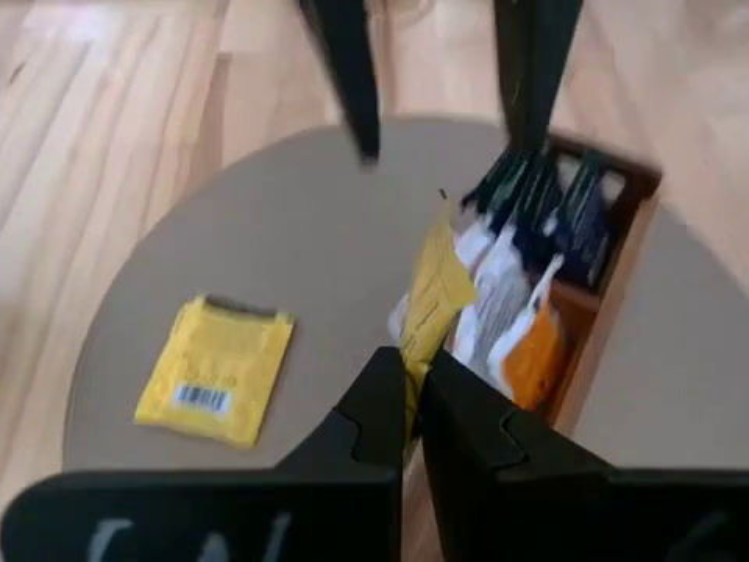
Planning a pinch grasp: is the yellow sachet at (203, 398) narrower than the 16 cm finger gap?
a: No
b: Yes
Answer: b
